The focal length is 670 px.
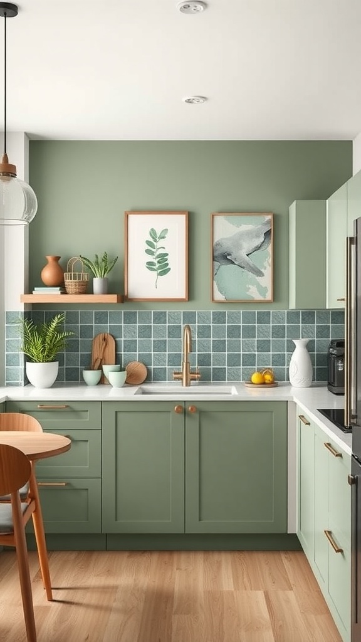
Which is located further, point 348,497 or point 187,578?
point 187,578

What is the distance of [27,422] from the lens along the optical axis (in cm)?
337

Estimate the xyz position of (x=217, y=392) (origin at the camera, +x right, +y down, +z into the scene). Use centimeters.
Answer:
(24, 46, 430)

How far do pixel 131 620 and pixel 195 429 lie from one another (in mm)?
1135

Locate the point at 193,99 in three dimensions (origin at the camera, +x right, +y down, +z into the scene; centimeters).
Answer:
(7, -119, 359)

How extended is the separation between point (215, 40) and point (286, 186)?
1701 millimetres

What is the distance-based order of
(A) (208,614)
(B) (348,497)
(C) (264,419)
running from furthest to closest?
1. (C) (264,419)
2. (A) (208,614)
3. (B) (348,497)

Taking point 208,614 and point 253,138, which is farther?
point 253,138

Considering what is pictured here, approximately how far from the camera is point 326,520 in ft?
9.57

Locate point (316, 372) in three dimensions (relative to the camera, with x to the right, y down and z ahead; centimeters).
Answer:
(90, 34, 443)

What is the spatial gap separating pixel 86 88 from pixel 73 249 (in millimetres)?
1253

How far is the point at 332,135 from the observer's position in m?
4.29

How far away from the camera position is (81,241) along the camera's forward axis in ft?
14.6

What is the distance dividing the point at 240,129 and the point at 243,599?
2703 millimetres

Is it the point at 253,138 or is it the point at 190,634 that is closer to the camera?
the point at 190,634

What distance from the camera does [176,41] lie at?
112 inches

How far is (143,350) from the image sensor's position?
4457 millimetres

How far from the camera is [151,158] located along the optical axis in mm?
4422

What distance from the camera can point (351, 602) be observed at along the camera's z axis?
237cm

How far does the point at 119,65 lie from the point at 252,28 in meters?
0.71

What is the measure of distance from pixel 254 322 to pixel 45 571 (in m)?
2.05

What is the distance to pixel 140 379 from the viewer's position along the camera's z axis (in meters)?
4.40

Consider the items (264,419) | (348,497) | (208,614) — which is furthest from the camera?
(264,419)
